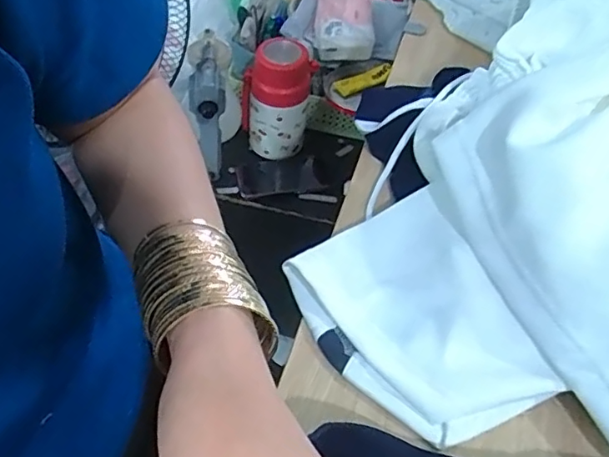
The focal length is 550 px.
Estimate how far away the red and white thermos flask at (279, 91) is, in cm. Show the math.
Edges: (287, 37), (263, 158)
Physical size ≈ 21.1 cm
Size in the image = √((287 - 263)² + (158 - 37)²) = 123 px
Depth = focal length · physical size / size in the image = 550 · 21.1 / 123 = 94.3 cm
